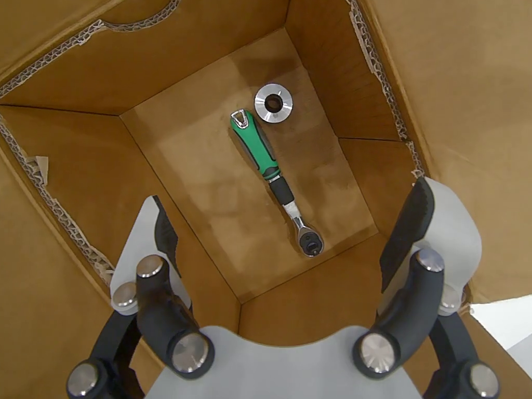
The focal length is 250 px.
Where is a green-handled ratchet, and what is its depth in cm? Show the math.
Location: (257, 147)
Edge pixels: (236, 110), (318, 254)
Size in pixels = √((318 - 236)² + (254 - 110)²) = 166 px
Real size ≈ 20.4 cm
Distance = focal length · real size / size in pixels = 250 · 20.4 / 166 = 30.7 cm
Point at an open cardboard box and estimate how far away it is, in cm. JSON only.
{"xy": [204, 36], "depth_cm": 22.0}
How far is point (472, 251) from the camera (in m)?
0.081
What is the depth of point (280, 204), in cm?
31.5
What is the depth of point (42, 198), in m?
0.154
